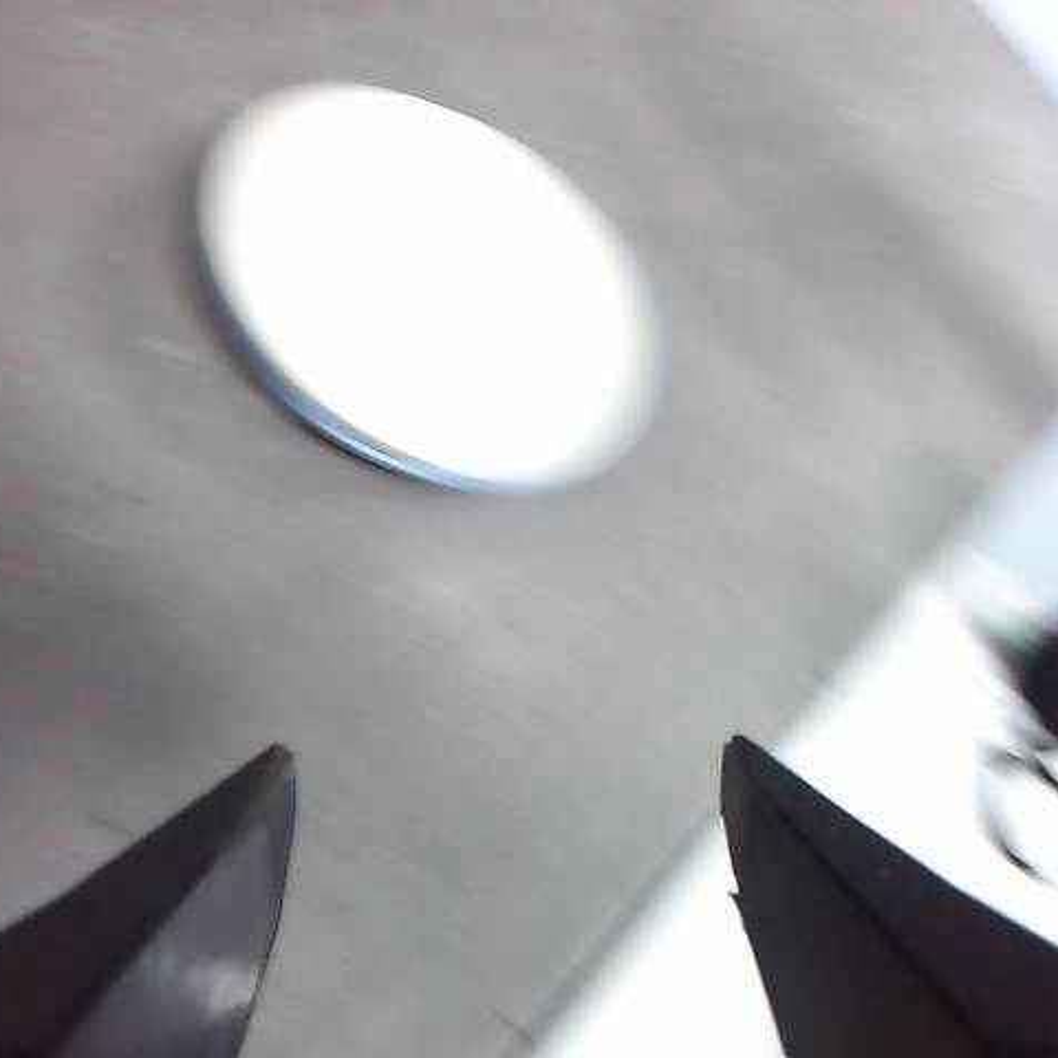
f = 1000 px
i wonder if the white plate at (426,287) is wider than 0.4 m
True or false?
false
